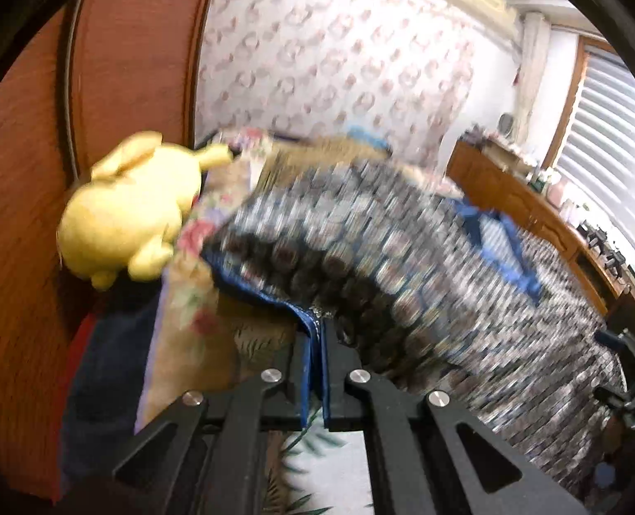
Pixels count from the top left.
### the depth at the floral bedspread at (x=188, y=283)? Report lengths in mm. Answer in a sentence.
Measured from the camera, the floral bedspread at (x=188, y=283) is 429 mm away.

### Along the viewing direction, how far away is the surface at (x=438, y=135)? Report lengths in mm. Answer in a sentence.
The surface at (x=438, y=135) has a depth from the camera of 1903 mm.

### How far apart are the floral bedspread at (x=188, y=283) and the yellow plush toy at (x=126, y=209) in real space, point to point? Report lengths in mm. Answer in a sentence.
The floral bedspread at (x=188, y=283) and the yellow plush toy at (x=126, y=209) sit about 182 mm from each other.

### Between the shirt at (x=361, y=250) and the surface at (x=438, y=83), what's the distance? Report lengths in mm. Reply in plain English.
Straight-line distance, the shirt at (x=361, y=250) to the surface at (x=438, y=83): 2278 mm.

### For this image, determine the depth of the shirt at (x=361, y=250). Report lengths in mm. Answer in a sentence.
The camera is separated from the shirt at (x=361, y=250) by 134 mm.

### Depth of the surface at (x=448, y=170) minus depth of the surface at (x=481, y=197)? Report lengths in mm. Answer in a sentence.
Taking the surface at (x=481, y=197) as the reference, the surface at (x=448, y=170) is farther away by 441 mm.

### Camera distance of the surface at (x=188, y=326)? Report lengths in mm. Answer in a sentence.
In camera coordinates, the surface at (x=188, y=326) has a depth of 381 mm.

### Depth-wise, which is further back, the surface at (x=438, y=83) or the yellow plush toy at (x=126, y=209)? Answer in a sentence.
Out of the surface at (x=438, y=83) and the yellow plush toy at (x=126, y=209), the one further from the camera is the surface at (x=438, y=83).

